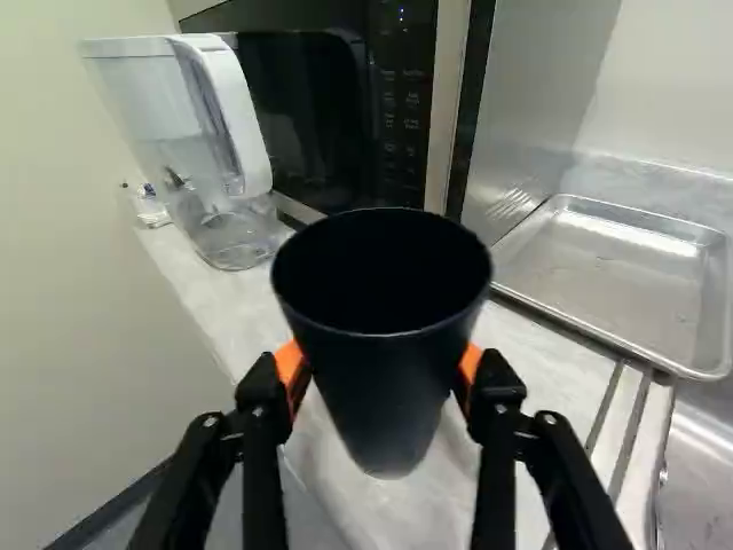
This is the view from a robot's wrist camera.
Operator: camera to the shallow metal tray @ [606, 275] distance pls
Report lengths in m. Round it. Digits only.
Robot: 0.35
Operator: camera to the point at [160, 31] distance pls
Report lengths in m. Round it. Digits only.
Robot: 0.49
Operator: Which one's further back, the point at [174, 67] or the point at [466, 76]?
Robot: point at [174, 67]
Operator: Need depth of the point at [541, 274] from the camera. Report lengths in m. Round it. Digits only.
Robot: 0.36
